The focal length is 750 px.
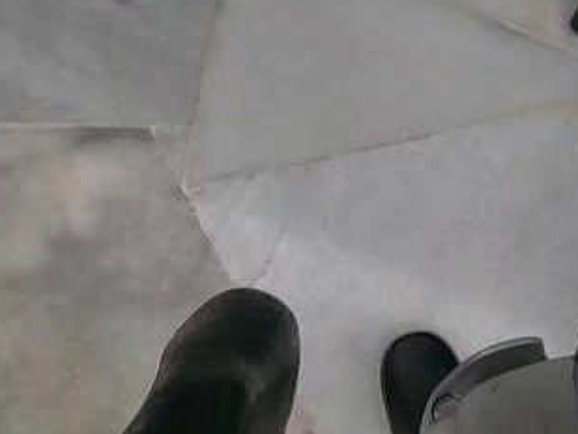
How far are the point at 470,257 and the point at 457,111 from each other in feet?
0.389

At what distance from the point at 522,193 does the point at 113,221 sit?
0.329 meters

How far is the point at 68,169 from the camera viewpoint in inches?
24.82

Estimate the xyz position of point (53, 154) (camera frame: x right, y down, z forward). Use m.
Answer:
(-0.187, -0.047, 0.633)

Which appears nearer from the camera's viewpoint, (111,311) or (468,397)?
(468,397)

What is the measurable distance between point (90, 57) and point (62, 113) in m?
0.050

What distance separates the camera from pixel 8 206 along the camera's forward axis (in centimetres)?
63.1

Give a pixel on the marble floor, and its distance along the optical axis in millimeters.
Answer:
(25, 231), 627 millimeters

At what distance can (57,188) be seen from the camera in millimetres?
629

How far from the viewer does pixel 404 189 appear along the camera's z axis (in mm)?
605

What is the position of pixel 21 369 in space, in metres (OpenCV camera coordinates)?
(-0.213, 0.123, 0.613)

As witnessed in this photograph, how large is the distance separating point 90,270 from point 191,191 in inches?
4.01

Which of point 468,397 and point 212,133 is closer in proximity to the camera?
point 468,397

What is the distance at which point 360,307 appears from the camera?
596 millimetres

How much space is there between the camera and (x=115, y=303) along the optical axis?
61.4 cm

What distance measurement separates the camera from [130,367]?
60.6cm

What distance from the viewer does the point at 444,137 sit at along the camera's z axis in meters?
0.608
